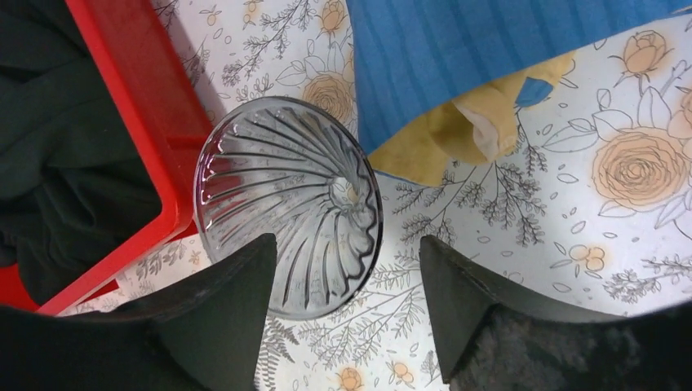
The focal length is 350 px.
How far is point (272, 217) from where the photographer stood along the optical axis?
0.713 ft

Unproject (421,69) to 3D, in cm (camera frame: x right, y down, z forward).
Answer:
(2.7, -4.9, 13.3)

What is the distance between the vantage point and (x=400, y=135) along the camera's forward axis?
187 mm

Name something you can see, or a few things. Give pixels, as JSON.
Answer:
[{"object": "clear ribbed cone dripper", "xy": [286, 204]}]

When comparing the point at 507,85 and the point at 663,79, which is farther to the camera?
the point at 663,79

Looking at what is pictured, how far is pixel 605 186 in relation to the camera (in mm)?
183

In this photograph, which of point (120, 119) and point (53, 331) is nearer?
point (53, 331)

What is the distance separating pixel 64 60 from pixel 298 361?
0.955 feet

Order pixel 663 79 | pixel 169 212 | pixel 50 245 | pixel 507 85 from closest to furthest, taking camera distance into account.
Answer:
pixel 507 85 → pixel 663 79 → pixel 169 212 → pixel 50 245

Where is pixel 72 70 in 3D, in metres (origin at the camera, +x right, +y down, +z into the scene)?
(-0.201, -0.094, 0.252)

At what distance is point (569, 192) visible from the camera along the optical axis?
19.1cm

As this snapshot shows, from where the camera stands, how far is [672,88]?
16.6cm

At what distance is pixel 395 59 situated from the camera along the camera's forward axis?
0.14 m

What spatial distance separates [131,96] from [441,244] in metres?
0.20

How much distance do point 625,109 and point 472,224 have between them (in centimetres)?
9.6

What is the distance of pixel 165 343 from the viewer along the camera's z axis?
0.200 ft

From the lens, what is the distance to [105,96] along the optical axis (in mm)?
244
